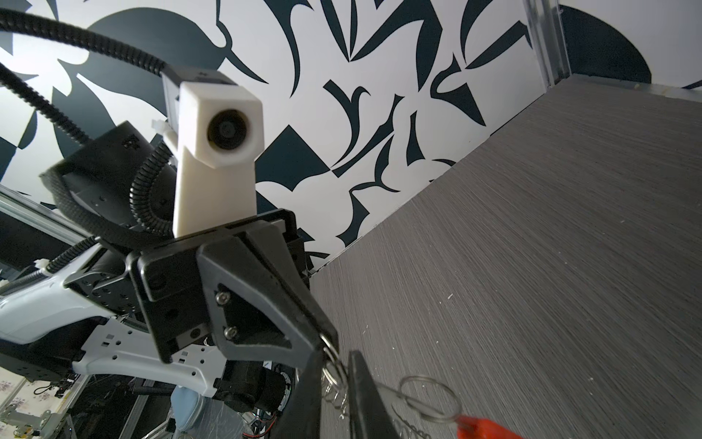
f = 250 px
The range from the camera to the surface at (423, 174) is 24.3 in.
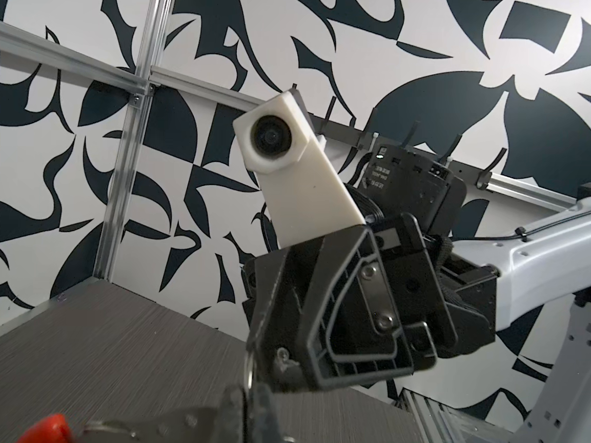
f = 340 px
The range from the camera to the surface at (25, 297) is 22.0 in.
